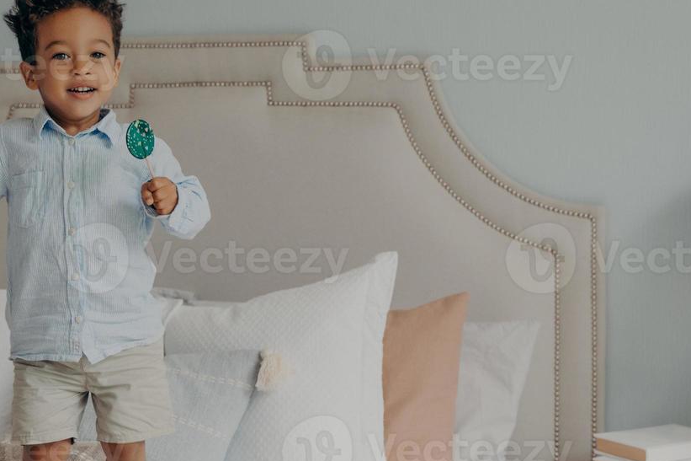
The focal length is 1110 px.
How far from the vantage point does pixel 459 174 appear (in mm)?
2460

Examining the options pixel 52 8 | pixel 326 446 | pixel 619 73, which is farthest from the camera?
pixel 619 73

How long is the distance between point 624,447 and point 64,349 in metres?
1.07

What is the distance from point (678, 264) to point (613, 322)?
0.61ft

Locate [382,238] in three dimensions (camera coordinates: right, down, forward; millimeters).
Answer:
(83, 17, 2487)

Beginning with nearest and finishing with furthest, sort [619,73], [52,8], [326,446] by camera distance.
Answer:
1. [52,8]
2. [326,446]
3. [619,73]

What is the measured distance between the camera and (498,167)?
2482 mm

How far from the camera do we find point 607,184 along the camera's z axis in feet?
7.94

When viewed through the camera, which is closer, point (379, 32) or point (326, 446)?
point (326, 446)

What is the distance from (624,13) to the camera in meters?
2.41

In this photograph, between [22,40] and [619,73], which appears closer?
[22,40]

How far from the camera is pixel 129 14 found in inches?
108

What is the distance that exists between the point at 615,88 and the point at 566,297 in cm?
47

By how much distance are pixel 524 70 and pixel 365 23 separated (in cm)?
38

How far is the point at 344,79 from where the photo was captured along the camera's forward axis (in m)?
2.54

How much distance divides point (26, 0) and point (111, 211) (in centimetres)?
34

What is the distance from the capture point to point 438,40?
252 centimetres

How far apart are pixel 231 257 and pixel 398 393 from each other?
59cm

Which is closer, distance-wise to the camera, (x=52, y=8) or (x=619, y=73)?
(x=52, y=8)

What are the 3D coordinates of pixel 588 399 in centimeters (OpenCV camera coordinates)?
(53, 37, 239)

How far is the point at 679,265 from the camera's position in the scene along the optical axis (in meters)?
2.38

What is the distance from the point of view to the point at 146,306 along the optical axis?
178cm

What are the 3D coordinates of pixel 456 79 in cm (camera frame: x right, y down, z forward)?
(25, -34, 251)
